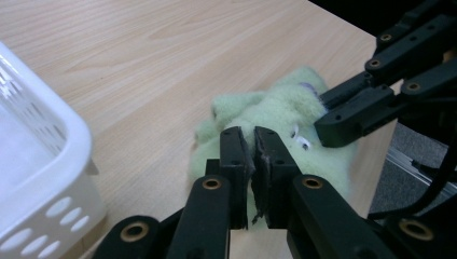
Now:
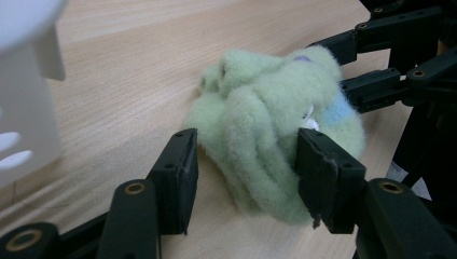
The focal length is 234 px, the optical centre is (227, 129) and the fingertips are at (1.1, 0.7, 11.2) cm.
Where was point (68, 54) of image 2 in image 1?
[99, 141]
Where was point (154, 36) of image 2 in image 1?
[155, 108]
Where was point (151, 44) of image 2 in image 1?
[154, 115]
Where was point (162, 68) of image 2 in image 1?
[165, 131]
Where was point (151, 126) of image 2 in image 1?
[164, 178]
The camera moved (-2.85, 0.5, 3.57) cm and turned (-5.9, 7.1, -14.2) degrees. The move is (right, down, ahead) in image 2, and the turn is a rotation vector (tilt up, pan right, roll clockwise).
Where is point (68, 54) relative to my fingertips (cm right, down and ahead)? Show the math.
Same point in image 1: (99, 141)
Lens distortion: small
Corrected for the turn = (99, 141) rotated by (5.9, -7.1, 14.2) degrees = (62, 79)
Parallax in y = 79 - 54 = 25 px
Pixels from centre = 79 - 129 = -50 px
Depth = (focal length × move down - pixels from centre × move ahead) / parallax = (234 × 0.5 - (-50) × 3.57) / 25 = (117 - (-178.5)) / 25 = 295.5 / 25 = 11.8 cm
Right of the camera = (x - centre x) × depth / focal length = (68 - 227) × 11.8 / 234 = -8.0 cm
Down from the camera = (y - centre y) × depth / focal length = (54 - 129) × 11.8 / 234 = -3.8 cm
Offset = (right, down, depth) - fingertips = (-8.0, -3.8, 11.8) - (1.1, 0.7, 11.2) = (-9.1, -4.5, 0.6) cm
If I closed now, would that point be between the fingertips? no
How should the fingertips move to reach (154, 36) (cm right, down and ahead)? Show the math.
Same point in image 1: (155, 108)
Lens distortion: small
Corrected for the turn = (155, 108) rotated by (5.9, -7.1, 14.2) degrees = (131, 60)
Parallax in y = 60 - 36 = 24 px
Pixels from centre = 60 - 129 = -69 px
Depth = (focal length × move down - pixels from centre × move ahead) / parallax = (234 × 0.5 - (-69) × 3.57) / 24 = (117 - (-246.33)) / 24 = 363.33 / 24 = 15.1 cm
Right of the camera = (x - centre x) × depth / focal length = (154 - 227) × 15.1 / 234 = -4.7 cm
Down from the camera = (y - centre y) × depth / focal length = (36 - 129) × 15.1 / 234 = -6.0 cm
Offset = (right, down, depth) - fingertips = (-4.7, -6.0, 15.1) - (1.1, 0.7, 11.2) = (-5.8, -6.7, 3.9) cm
If I closed now, would that point be between the fingertips? no
